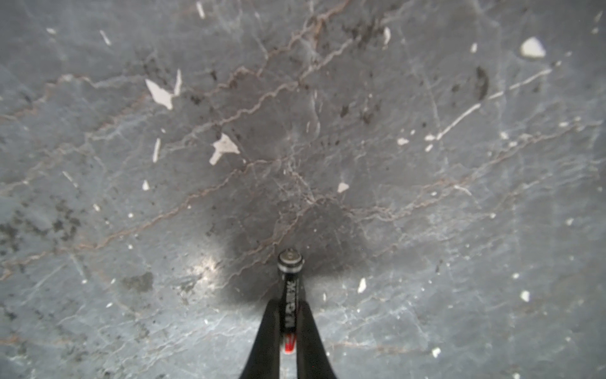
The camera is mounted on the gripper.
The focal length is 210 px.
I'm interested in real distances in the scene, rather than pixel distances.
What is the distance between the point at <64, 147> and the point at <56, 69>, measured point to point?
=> Roughly 23 mm
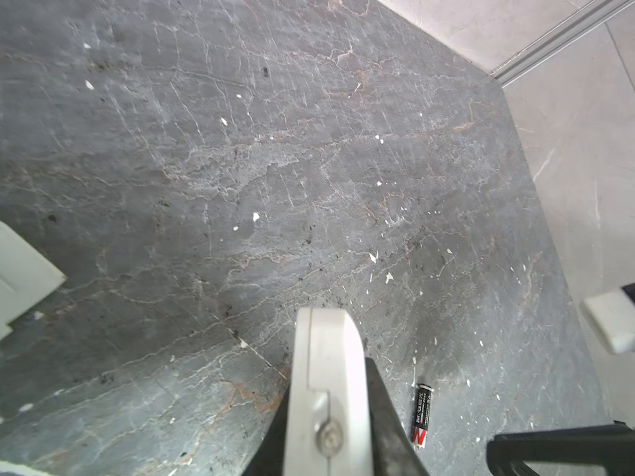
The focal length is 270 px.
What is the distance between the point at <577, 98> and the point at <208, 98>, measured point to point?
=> Roughly 727 mm
